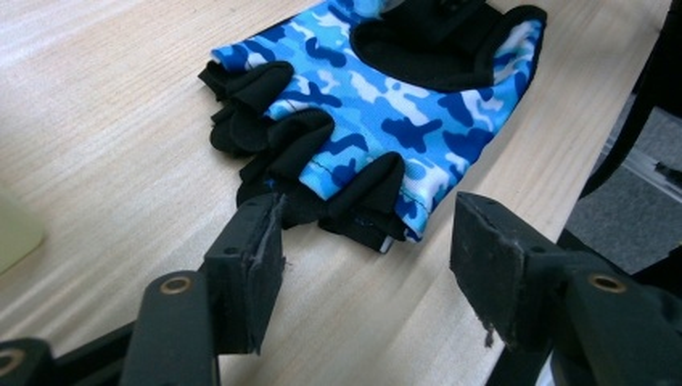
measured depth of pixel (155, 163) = 116mm
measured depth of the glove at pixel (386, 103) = 124mm
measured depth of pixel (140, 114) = 123mm
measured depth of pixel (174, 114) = 125mm
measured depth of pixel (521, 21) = 147mm
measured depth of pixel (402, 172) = 113mm
